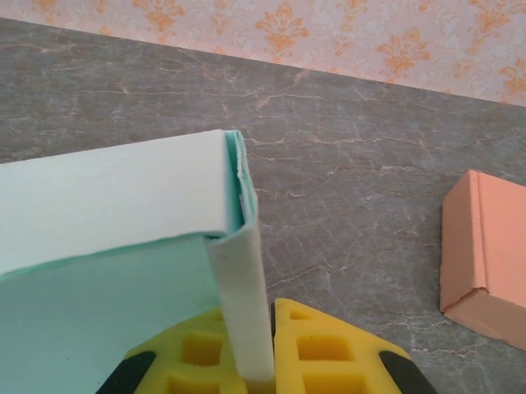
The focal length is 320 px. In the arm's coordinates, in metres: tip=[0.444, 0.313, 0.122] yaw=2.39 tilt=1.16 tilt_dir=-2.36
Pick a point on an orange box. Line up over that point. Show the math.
Orange box: at (485, 263)
Going straight down, the gripper lands at: (251, 383)
Offset right in the image ≈ 0.135 m
Offset up in the image ≈ 0.058 m
Image right, in the arm's axes = (cos(yaw), sin(yaw)) = (cos(2.39), sin(2.39)) = (-0.731, 0.683)
Image up, in the arm's axes = (-sin(yaw), cos(yaw)) = (-0.683, -0.731)
Move = offset right · image right + offset up · image up = 0.135 · (-0.731, 0.683) + 0.058 · (-0.683, -0.731) = (-0.138, 0.050) m
Target = tip + move = (0.444, 0.313) + (-0.138, 0.050) = (0.306, 0.363) m
Distance to move = √((-0.138)² + 0.050²) = 0.147 m
Already lined up (within 0.02 m)? 0.147 ≥ 0.02, so no
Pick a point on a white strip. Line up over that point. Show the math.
White strip: at (242, 304)
Going straight down, the gripper lands at: (251, 383)
Offset right in the image ≈ -0.008 m
Offset up in the image ≈ -0.013 m (measured in the arm's xy plane; from this camera angle, the point appears above the landing spot)
Image right, in the arm's axes = (cos(yaw), sin(yaw)) = (cos(2.39), sin(2.39)) = (-0.731, 0.683)
Image up, in the arm's axes = (-sin(yaw), cos(yaw)) = (-0.683, -0.731)
Move = offset right · image right + offset up · image up = -0.008 · (-0.731, 0.683) + (-0.013) · (-0.683, -0.731) = (0.015, 0.004) m
Target = tip + move = (0.444, 0.313) + (0.015, 0.004) = (0.459, 0.317) m
Distance to move = √(0.015² + 0.004²) = 0.016 m
Already lined up (within 0.02 m)? 0.016 < 0.02, so yes
